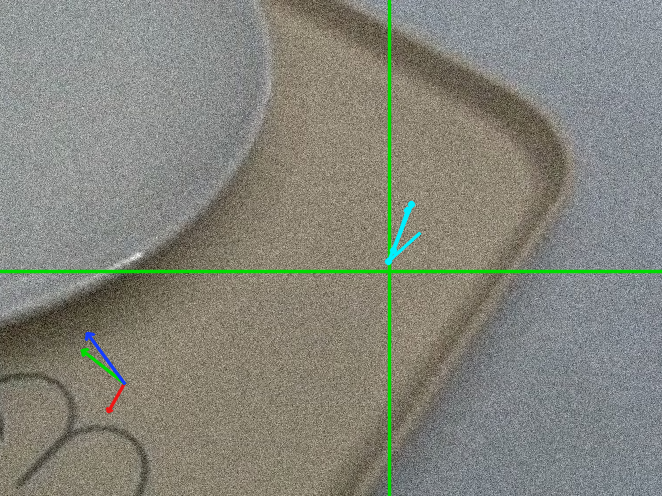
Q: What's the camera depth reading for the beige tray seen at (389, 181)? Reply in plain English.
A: Roughly 9.2in from the viewpoint.
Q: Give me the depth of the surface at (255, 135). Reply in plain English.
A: Close to 8.4in.
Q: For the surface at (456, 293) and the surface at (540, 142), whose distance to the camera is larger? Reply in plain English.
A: That would be the surface at (540, 142).
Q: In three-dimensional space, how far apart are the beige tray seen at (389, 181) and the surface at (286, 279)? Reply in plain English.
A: Straight line: 1.9in.
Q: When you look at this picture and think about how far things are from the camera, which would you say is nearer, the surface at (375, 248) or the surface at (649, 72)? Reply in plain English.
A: Going with the surface at (375, 248).
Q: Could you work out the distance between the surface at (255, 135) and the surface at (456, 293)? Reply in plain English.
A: Estimated: 2.8in.
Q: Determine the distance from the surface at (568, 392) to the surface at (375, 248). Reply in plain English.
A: They're about 2.5in apart.
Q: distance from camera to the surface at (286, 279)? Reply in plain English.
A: It's 8.1in away.
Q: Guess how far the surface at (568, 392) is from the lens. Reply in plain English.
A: That's 7.9in.
